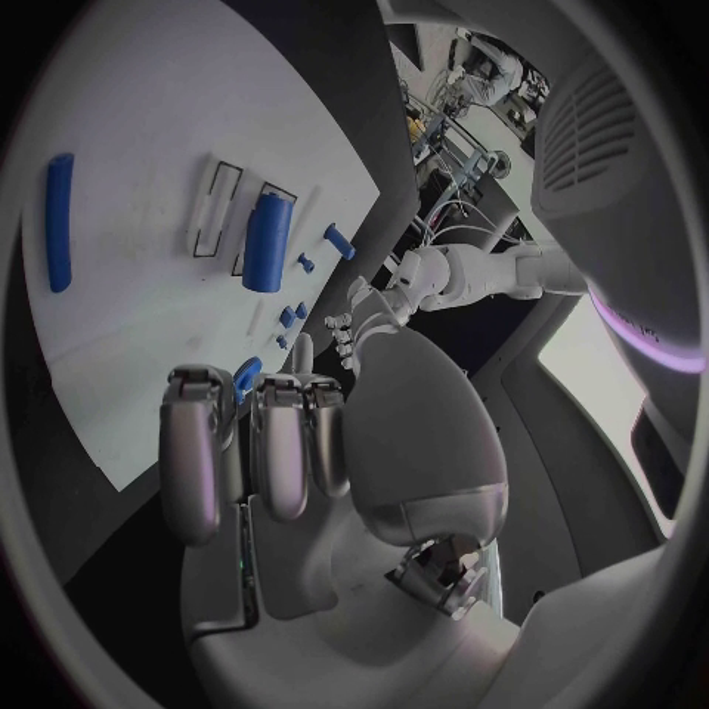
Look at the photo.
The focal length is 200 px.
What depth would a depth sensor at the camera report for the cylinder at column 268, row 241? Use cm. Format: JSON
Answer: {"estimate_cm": 12.9}
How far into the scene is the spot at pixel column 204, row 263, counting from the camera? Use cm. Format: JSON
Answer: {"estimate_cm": 12.7}
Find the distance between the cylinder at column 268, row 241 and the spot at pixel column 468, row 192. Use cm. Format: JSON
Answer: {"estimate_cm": 167.1}
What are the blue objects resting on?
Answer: The blue objects are resting on a white tabletop.
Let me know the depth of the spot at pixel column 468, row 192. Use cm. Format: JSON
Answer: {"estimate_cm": 115.0}
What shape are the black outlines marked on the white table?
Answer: Rectangular
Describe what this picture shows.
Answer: A fisheye view from a robot's wrist shows its metallic hand near a white table with several blue objects, with another robotic arm and a cluttered workspace beyond.
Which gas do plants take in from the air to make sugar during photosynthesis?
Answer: Plants take in carbon dioxide to make sugar.
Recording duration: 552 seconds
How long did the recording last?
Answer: The recording lasted 552 seconds.
